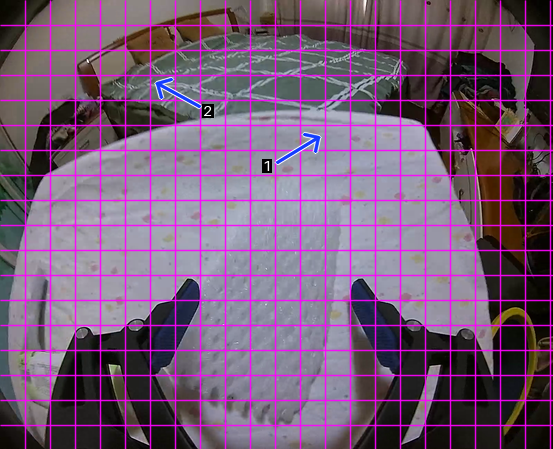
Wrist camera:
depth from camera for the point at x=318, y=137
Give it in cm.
18.2 centimetres.
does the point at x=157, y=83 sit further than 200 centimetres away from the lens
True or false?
False.
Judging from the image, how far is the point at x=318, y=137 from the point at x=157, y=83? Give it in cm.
130.3 centimetres.
